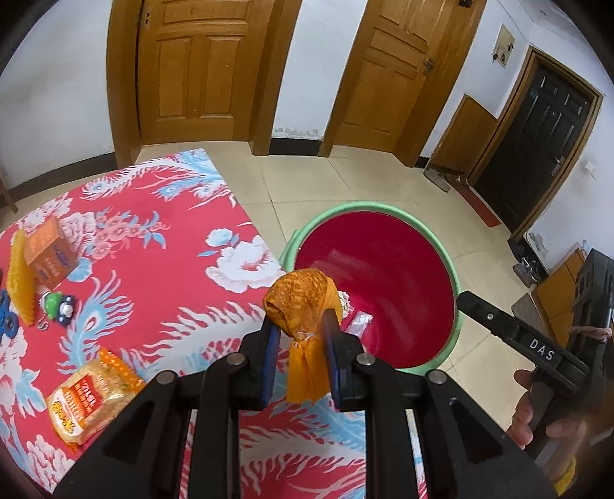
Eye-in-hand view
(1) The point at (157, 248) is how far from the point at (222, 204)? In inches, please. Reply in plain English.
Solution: About 3.5 inches, straight-line.
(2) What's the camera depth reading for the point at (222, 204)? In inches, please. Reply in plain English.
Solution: I'd say 9.7 inches.
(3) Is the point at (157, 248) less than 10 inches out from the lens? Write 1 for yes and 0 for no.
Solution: 1
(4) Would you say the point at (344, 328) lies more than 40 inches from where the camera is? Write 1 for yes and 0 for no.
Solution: 0
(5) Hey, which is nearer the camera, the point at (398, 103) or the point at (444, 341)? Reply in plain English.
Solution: The point at (444, 341).
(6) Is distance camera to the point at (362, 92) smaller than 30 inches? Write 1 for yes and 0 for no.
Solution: 0
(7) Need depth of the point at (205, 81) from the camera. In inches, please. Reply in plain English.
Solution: Estimated at 41.7 inches.
